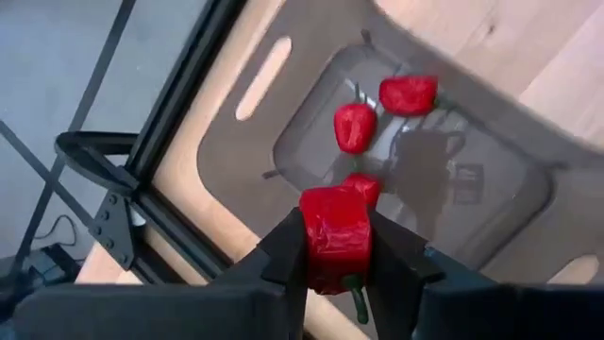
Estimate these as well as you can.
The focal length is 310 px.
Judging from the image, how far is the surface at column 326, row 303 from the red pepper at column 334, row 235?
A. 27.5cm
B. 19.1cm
B
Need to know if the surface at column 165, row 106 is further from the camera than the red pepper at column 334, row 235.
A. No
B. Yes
B
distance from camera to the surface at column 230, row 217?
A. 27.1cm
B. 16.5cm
A
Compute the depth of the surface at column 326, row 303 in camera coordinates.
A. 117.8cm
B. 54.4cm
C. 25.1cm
C
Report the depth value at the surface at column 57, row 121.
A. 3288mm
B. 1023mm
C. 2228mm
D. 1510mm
D
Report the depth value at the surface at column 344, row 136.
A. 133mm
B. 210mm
B
